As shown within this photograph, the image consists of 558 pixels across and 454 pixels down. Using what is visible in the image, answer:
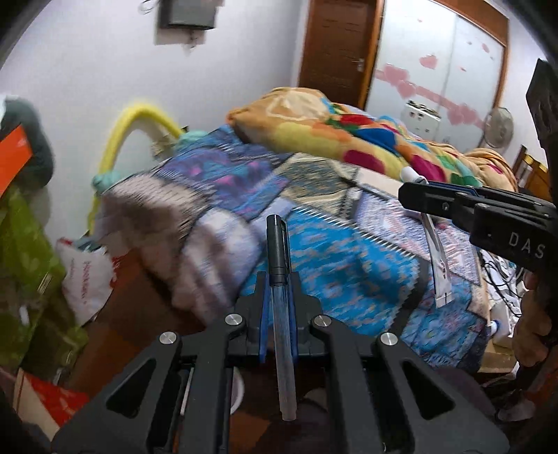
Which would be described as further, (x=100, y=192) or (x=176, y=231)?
(x=100, y=192)

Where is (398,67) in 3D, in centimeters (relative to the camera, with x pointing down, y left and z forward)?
(-158.3, -118.9, 145.7)

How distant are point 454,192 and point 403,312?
11.48 inches

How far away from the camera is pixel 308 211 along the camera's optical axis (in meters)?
0.397

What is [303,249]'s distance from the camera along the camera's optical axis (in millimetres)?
328

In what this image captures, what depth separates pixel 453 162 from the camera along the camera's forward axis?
1.862 ft

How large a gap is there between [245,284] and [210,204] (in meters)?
0.138

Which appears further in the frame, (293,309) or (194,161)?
(194,161)

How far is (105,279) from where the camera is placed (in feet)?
2.015

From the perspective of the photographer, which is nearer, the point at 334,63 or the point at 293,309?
the point at 293,309

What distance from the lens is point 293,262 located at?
1.035ft

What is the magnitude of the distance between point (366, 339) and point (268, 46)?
242.8 cm

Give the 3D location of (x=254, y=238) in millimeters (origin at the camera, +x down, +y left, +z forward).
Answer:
(19, 39, 332)

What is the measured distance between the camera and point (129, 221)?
36.1cm

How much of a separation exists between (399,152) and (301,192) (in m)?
0.424

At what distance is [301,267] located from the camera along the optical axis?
1.037 feet

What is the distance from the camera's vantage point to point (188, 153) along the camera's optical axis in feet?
1.479

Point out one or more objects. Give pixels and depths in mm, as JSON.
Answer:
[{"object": "brown door", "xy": [335, 49], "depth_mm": 1977}, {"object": "bed", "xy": [314, 244], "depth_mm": 335}, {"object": "pen", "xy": [279, 265], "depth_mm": 124}]
